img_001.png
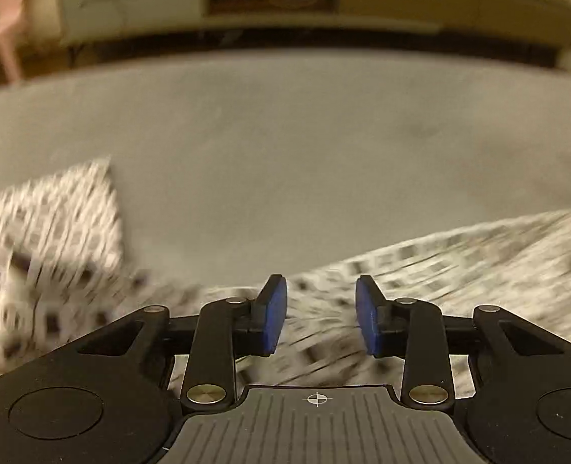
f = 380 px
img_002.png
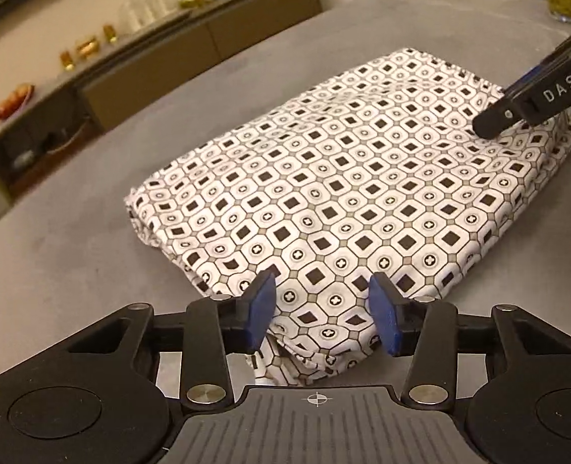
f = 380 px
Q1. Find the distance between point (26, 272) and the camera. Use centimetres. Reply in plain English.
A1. Around 27.7 centimeters.

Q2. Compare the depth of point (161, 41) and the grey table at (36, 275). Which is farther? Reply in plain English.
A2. The farther one is point (161, 41).

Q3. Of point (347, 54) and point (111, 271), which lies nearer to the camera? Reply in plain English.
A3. Going with point (111, 271).

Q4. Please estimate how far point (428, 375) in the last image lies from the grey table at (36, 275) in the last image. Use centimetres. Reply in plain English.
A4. Just about 31.2 centimeters.

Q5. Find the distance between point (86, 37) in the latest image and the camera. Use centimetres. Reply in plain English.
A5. 145.8 centimeters, roughly.

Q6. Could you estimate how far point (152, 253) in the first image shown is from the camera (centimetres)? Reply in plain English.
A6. Looks like 21.6 centimeters.

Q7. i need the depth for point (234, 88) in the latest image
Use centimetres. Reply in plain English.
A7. Depth: 41.6 centimeters.

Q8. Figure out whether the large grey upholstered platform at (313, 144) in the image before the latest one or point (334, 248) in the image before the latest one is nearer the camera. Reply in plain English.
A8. Point (334, 248) in the image before the latest one is nearer the lens.

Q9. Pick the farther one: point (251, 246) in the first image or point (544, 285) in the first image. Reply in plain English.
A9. Point (251, 246) in the first image, I'd say.

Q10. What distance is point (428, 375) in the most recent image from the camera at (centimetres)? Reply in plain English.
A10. I'd say 6.8 centimeters.

